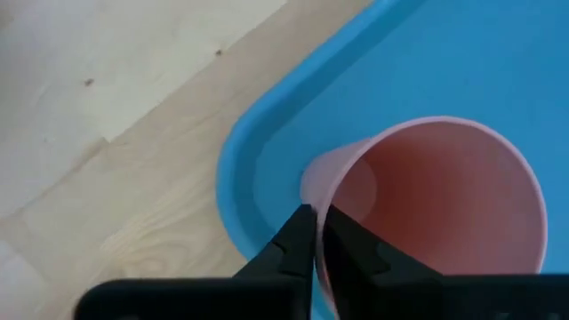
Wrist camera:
Exercise: find the lateral displacement from the fingertips to the pink cup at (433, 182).

right: 6.1 centimeters

would 7 centimeters of forward travel leave the gripper short of the pink cup
Yes or no?

no

